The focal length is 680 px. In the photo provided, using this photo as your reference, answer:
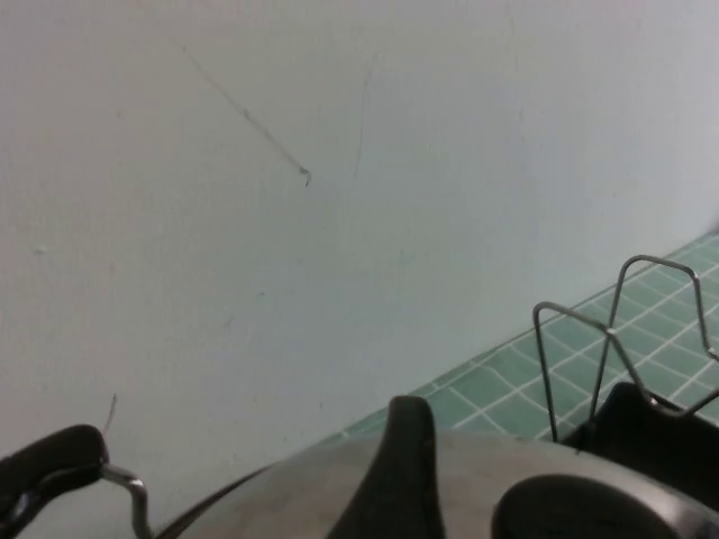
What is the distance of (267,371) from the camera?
1.327 ft

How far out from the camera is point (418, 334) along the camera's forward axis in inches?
19.25

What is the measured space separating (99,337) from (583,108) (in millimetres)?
364

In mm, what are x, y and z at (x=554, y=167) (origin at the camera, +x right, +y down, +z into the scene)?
(149, -83, 508)

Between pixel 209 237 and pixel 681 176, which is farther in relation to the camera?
pixel 681 176

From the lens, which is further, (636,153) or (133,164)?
(636,153)

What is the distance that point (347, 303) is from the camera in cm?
42.3

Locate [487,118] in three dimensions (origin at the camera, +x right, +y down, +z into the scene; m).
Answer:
(0.082, -0.099, 0.421)

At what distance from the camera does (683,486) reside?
474 millimetres

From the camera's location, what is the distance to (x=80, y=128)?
276mm

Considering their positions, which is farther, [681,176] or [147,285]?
[681,176]

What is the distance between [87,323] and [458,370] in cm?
32.7

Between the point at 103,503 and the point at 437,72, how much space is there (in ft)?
0.982

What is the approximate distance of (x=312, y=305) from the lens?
1.328 ft

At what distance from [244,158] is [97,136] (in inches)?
2.77

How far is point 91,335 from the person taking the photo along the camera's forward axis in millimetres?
315

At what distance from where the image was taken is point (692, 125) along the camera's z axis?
0.622 m

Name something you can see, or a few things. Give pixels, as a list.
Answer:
- black knob (594, 510)
